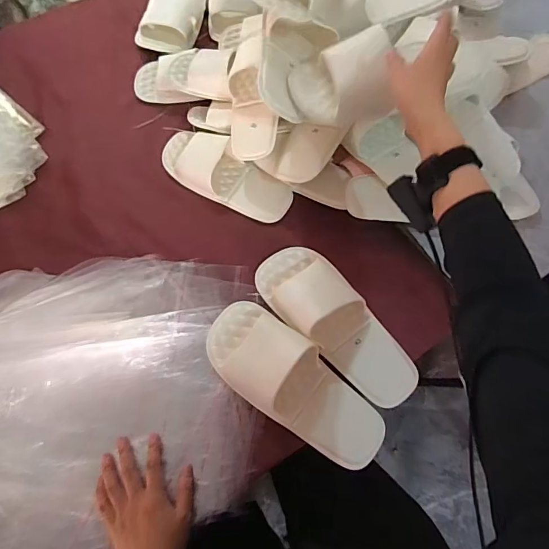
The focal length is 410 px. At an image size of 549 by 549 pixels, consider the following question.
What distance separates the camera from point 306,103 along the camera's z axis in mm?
564

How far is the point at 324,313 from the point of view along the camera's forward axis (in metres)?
0.54

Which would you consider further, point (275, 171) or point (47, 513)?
point (275, 171)

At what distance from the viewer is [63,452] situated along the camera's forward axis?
512mm

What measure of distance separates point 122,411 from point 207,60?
1.838 ft

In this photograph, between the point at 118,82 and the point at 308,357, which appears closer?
the point at 308,357

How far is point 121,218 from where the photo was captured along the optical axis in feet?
2.16

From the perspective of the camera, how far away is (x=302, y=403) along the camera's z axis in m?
0.54

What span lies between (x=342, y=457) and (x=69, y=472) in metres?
0.34

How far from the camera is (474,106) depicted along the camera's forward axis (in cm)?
60.9

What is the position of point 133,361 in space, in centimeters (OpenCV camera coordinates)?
(-19.4, 12.0, 55.9)

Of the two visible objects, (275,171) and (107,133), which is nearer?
(275,171)

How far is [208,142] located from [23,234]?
1.090ft

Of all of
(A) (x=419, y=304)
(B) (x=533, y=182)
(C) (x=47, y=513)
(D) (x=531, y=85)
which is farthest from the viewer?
(D) (x=531, y=85)

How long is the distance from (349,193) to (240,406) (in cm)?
35.5

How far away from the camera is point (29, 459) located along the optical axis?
496 millimetres

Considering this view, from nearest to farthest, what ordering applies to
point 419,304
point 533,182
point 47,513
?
point 47,513, point 419,304, point 533,182

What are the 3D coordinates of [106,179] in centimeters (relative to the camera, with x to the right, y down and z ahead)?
(-28.0, -15.8, 67.6)

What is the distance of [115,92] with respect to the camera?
755 mm

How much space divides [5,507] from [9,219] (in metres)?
0.42

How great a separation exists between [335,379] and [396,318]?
0.435 ft

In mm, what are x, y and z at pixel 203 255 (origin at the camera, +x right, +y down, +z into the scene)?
(-115, -31, 661)

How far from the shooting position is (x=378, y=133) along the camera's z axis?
645 mm
